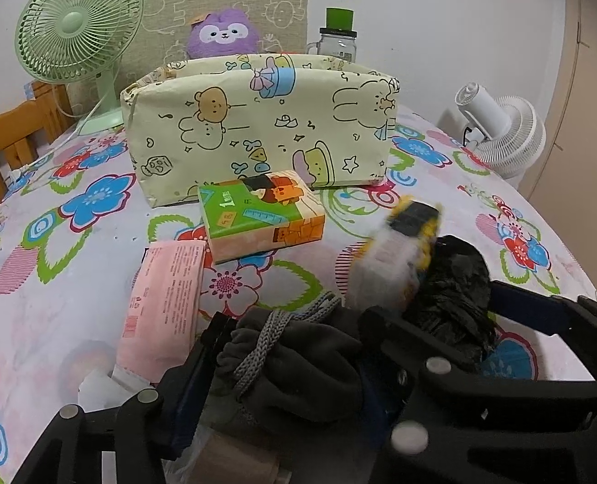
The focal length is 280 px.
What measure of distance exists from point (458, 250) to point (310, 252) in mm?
90

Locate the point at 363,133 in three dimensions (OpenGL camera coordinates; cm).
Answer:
(5.0, 8.3, -19.9)

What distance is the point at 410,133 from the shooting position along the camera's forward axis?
1.213 feet

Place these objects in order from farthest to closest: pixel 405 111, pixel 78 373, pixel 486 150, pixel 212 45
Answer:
pixel 486 150 → pixel 405 111 → pixel 212 45 → pixel 78 373

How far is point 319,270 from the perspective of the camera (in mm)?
168

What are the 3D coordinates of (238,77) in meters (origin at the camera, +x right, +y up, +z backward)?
(-0.034, 0.103, -0.148)

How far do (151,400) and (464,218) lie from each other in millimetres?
260

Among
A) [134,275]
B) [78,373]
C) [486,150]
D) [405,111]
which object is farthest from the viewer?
[486,150]

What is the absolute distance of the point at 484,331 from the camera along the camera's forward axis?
0.106 metres

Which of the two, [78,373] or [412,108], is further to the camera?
[412,108]

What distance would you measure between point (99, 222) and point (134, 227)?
4.1 cm

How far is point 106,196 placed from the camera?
0.718 ft

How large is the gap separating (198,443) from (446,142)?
45.9 centimetres

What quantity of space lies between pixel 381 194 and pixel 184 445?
8.94 inches

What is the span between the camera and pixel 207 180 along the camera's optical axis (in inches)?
7.68

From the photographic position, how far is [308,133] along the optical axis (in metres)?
0.189

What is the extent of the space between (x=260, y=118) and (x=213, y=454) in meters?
0.185

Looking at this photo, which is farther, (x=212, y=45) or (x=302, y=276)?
(x=212, y=45)

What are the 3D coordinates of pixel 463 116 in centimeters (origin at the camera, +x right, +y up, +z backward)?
(55.6, 43.2, -75.7)

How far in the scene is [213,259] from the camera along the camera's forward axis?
162 millimetres

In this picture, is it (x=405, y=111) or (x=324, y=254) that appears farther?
(x=405, y=111)

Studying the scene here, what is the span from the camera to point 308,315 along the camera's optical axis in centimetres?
11.0

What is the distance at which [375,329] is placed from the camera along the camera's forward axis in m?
0.093
